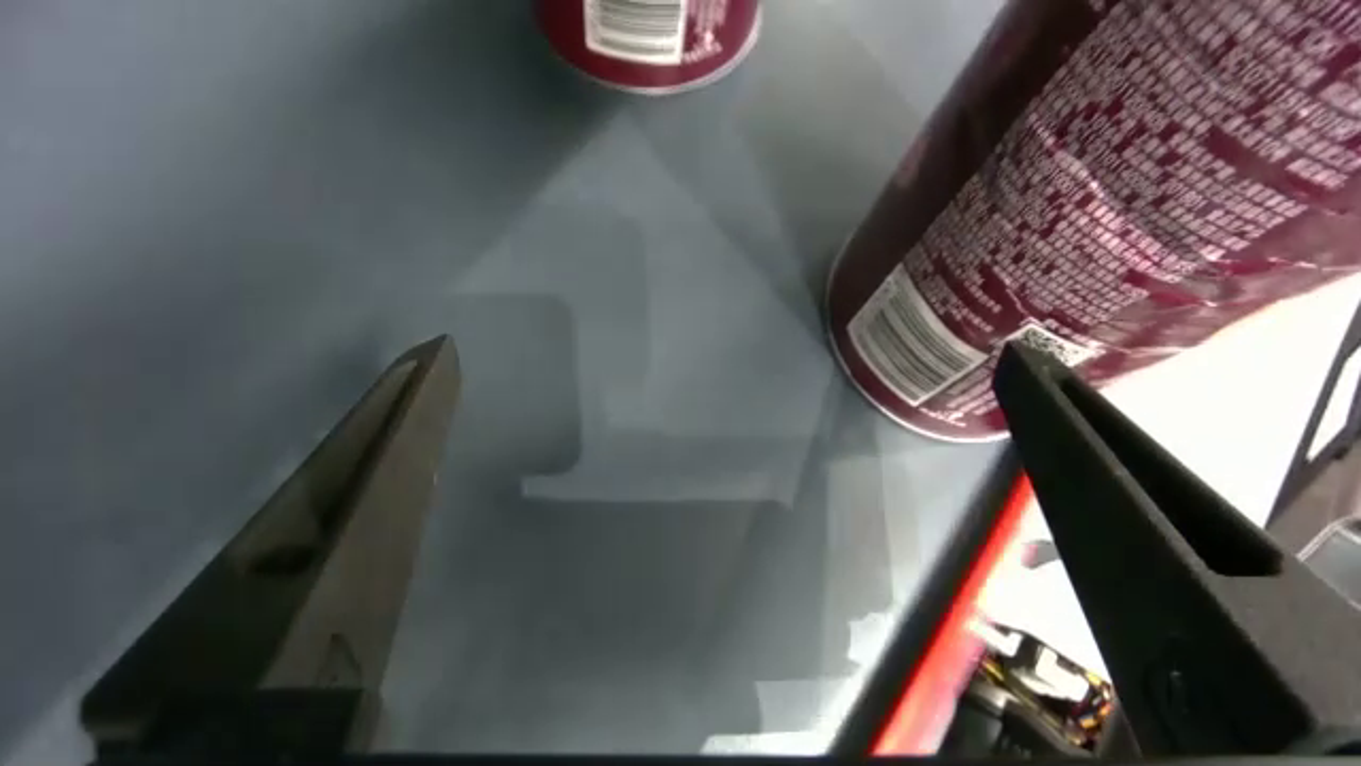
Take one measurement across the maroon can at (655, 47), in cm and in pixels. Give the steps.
Actual size ≈ 5.6 cm
Endpoints: (556, 47), (751, 47)
Size in pixels = 751 − 556 = 195 px
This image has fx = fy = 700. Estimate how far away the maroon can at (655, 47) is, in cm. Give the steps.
Depth = focal length × actual size ÷ size in pixels = 700 × 5.6 ÷ 195 = 20.1 cm
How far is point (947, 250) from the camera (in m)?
0.127
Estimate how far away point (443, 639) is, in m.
0.156
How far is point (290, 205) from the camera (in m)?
0.184
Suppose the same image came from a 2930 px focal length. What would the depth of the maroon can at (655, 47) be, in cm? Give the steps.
Depth = focal length × actual size ÷ size in pixels = 2930 × 5.6 ÷ 195 = 84.1 cm
